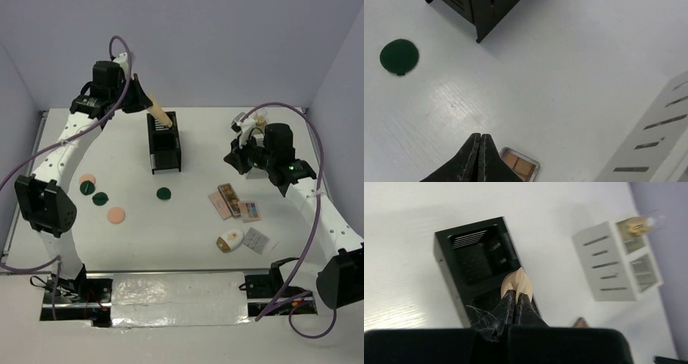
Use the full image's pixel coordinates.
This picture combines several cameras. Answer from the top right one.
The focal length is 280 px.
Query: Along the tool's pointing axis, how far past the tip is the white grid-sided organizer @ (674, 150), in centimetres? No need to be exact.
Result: 4 centimetres
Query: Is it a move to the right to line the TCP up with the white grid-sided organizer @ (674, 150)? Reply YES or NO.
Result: YES
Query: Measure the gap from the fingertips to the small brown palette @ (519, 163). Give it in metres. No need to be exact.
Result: 0.20 metres
